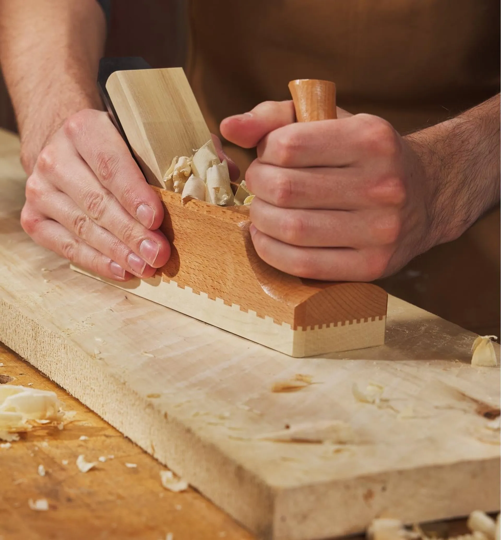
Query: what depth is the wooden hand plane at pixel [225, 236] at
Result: 67.8cm
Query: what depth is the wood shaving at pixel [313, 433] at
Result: 55.4cm
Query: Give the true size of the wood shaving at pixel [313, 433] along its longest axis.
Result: 5.0cm
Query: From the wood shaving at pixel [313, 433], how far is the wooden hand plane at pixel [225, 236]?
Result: 16.8cm
